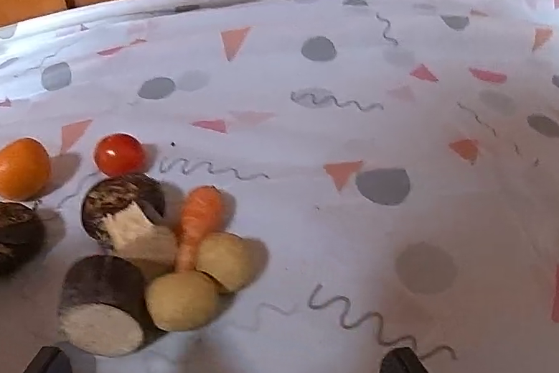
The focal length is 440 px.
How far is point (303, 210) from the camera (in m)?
0.224
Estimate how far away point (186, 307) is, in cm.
17.0
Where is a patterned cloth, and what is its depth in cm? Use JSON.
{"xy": [458, 174], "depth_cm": 23.0}
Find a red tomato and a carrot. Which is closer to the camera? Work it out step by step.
Red tomato: pixel (120, 154), depth ~ 25.4 cm
Carrot: pixel (199, 219), depth ~ 21.0 cm
Depths: 21.0 < 25.4
Closer to the camera: carrot
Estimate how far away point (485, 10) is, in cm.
40.8
